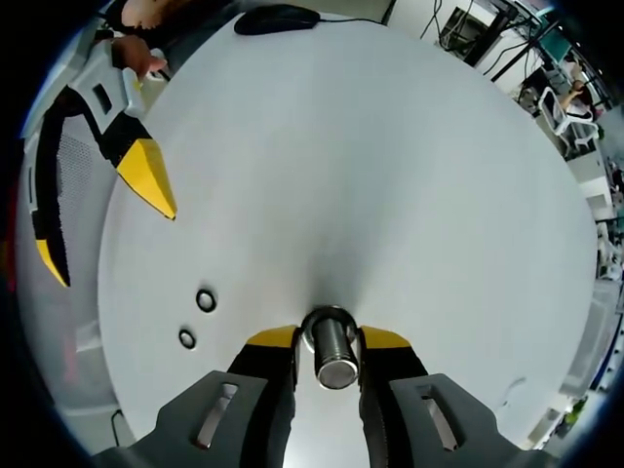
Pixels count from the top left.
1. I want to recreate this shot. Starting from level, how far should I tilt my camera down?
85°
